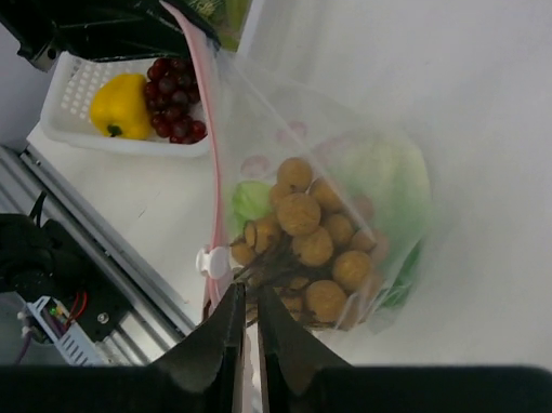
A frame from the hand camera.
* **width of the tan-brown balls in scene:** 22 mm
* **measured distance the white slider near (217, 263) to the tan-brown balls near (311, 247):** 68 mm
